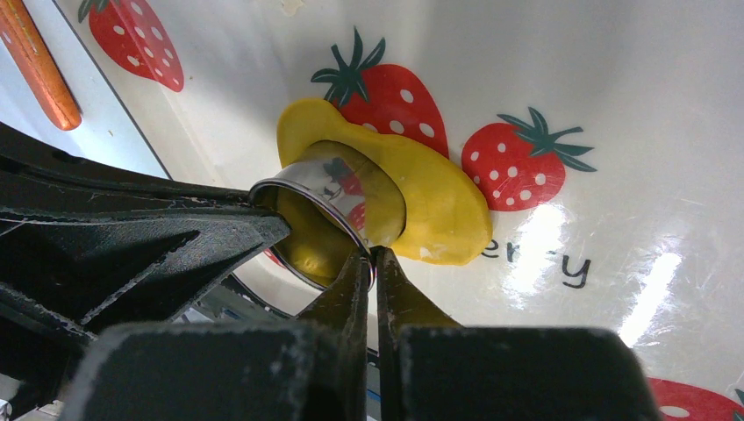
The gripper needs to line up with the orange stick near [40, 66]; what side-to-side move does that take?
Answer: Left: 22.1 cm
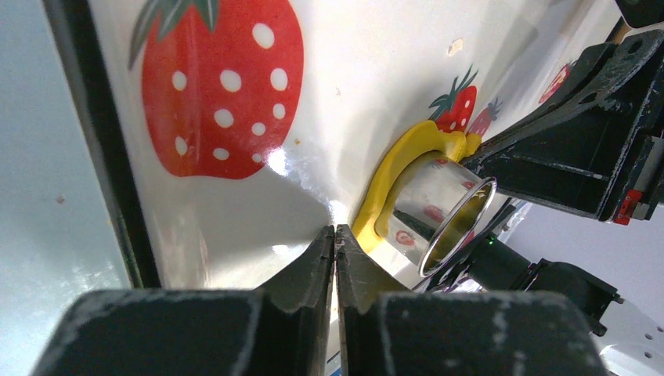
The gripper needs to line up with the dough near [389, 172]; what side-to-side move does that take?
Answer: Right: 2.7 cm
